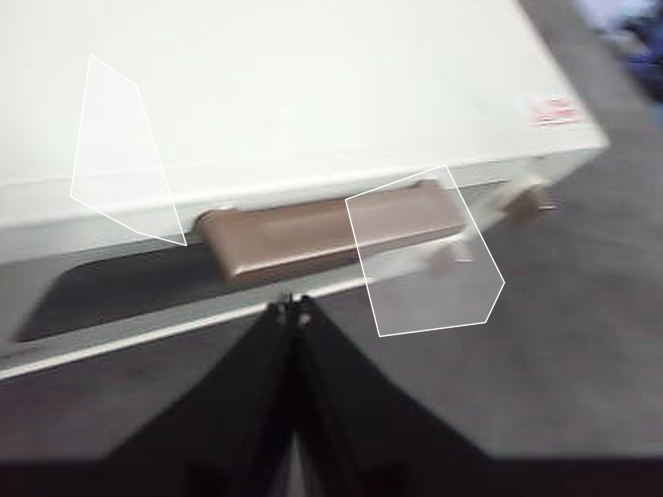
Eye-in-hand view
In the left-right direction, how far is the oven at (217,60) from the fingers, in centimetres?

Maybe 3.2 centimetres left.

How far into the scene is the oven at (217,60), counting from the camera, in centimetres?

Approximately 29.6 centimetres.

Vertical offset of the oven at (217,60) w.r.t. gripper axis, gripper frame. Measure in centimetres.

You need 1.0 centimetres up.

